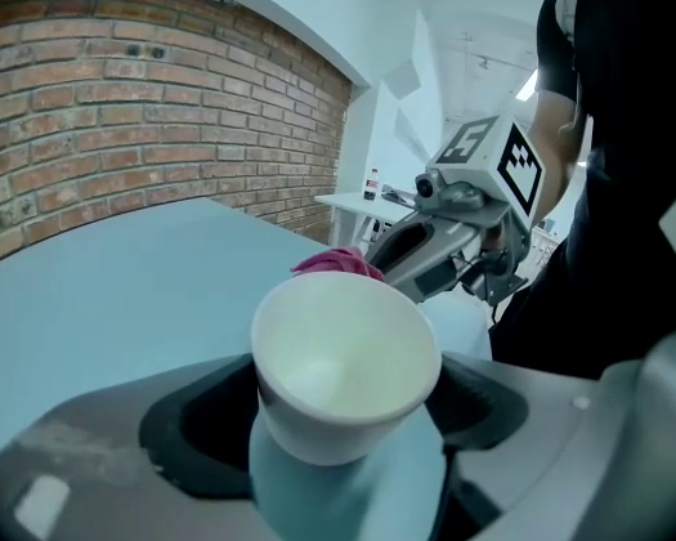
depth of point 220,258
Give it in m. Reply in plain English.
Relative to the camera, point 220,258 sits at a depth of 0.269 m.
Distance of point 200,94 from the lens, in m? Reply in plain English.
Judging by eye, point 200,94 is 0.363 m from the camera.
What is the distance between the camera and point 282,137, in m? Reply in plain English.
The estimated depth of point 282,137 from the camera is 0.702 m.
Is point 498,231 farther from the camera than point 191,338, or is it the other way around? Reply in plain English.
Of point 498,231 and point 191,338, the one with the larger depth is point 191,338.
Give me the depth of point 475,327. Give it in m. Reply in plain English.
From where the picture was taken, point 475,327 is about 0.222 m away.
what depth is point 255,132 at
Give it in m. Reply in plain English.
Judging by eye, point 255,132 is 0.587 m from the camera.
